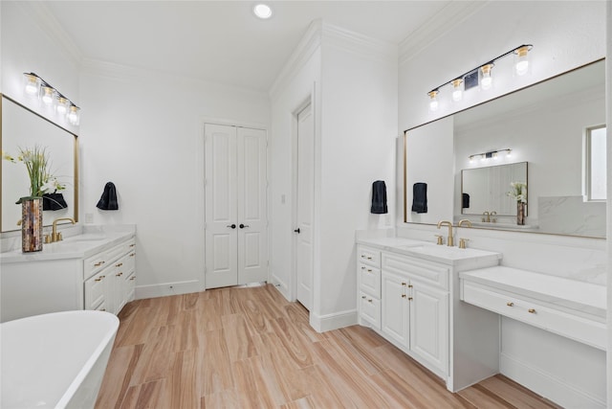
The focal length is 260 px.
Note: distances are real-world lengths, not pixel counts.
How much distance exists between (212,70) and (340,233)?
267 centimetres

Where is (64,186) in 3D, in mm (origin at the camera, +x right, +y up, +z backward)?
(-2547, 192, -2748)

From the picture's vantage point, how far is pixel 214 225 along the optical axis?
374 centimetres

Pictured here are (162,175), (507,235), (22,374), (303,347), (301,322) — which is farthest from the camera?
(162,175)

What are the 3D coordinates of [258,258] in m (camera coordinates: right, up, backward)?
(-0.73, -0.82, -4.01)

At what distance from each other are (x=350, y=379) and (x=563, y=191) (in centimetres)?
187

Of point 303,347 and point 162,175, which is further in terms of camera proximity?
point 162,175

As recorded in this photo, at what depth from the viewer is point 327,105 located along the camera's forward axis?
2.54 m

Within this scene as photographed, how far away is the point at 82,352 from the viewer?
1.43 metres

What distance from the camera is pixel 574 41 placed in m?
1.58

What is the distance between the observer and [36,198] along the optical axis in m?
1.92

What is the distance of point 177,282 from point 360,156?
2912 millimetres

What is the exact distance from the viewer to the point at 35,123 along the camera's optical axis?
2311 millimetres

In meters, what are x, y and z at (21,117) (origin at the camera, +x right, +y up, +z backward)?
(-2.33, 0.71, -2.14)

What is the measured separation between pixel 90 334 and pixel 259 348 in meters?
1.25

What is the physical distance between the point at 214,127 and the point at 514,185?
11.5 ft

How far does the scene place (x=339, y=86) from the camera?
8.48ft

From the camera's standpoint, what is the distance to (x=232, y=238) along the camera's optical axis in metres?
3.84

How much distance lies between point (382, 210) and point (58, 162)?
3366 millimetres

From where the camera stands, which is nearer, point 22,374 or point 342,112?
point 22,374

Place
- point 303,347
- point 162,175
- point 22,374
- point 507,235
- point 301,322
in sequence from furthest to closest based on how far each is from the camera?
1. point 162,175
2. point 301,322
3. point 303,347
4. point 507,235
5. point 22,374

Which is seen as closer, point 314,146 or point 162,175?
point 314,146

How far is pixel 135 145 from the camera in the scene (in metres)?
3.35
